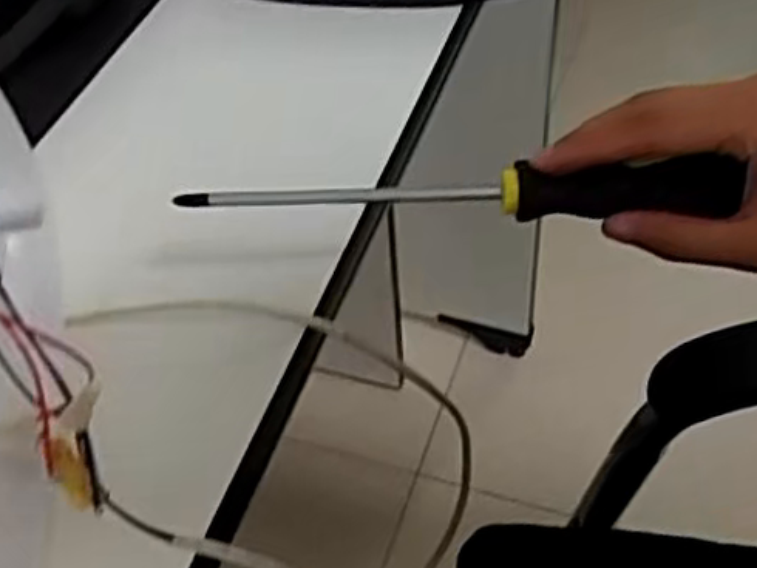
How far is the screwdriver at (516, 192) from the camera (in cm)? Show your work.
Edges: (177, 196), (747, 185)
Real span parallel to the image plane ≈ 21.0 cm
Span in the image = sqrt((747 - 177)^2 + (196 - 185)^2) = 570 px
Focal length ≈ 1040 px
Depth = focal length * real span / span in the image = 1040 * 21.0 / 570 = 38.3 cm
